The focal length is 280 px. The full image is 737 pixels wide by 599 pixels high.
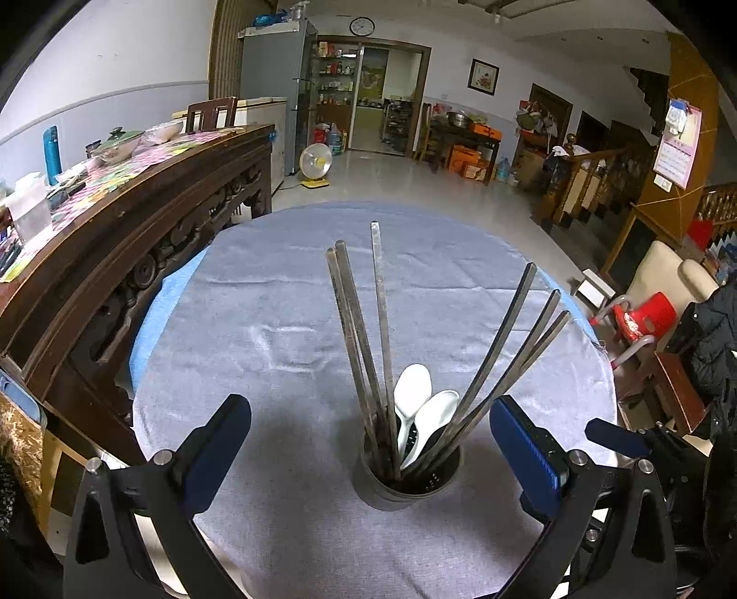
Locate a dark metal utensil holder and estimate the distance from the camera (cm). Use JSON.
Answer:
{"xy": [407, 479], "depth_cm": 22.9}

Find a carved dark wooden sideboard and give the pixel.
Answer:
(115,239)

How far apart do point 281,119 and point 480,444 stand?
266.7cm

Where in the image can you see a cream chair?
[663,276]

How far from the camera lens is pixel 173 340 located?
34.5cm

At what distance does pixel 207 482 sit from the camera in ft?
0.221

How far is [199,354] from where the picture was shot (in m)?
0.339

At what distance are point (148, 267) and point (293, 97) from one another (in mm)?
2755

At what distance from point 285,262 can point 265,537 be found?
447 millimetres

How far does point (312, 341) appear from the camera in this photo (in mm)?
385

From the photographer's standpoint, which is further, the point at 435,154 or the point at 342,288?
the point at 435,154

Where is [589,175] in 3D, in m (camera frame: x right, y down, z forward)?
(2.548, -1.607, 2.188)

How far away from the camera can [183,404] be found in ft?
0.929

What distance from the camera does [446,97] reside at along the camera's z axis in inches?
133.68

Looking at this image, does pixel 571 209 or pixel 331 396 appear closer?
pixel 331 396

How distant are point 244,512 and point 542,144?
18.700 feet

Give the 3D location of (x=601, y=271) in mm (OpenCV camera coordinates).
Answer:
(2006, -380, 1787)

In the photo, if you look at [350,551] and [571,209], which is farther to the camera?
[571,209]

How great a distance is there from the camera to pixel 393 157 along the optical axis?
158.81 inches

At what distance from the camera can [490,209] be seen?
2870 mm

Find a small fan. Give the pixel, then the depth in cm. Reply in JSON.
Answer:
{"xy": [315, 163], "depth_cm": 240.2}
